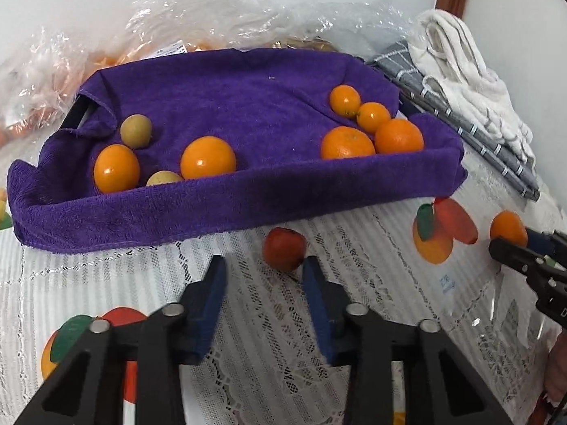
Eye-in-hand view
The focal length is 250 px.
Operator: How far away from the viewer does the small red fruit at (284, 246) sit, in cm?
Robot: About 11.8 centimeters from the camera.
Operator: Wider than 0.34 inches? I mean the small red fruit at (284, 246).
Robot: Yes
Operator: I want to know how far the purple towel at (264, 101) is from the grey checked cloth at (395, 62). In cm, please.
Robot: ~23.2 centimeters
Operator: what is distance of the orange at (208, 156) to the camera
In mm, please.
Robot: About 138 millimeters.
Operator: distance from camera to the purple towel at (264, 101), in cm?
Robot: 23.2 centimeters.
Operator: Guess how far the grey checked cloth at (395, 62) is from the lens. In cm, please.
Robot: I'd estimate 29.6 centimeters.
